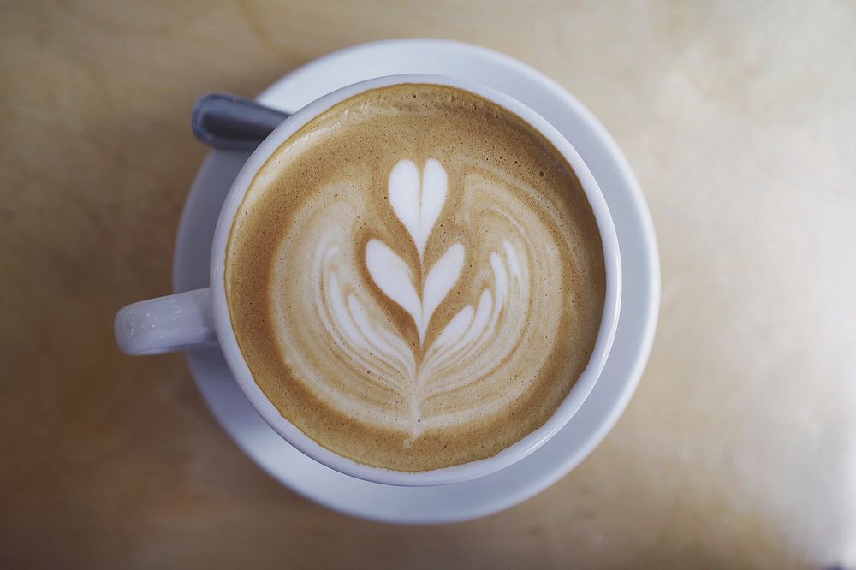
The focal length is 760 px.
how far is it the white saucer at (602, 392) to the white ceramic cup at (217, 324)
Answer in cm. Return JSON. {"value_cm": 11.7}
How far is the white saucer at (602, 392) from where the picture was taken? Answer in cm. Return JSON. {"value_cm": 23.5}
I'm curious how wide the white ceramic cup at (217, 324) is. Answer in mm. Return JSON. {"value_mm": 104}
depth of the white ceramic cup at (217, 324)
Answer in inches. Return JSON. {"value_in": 7.9}
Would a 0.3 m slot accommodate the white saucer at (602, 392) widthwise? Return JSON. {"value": true}
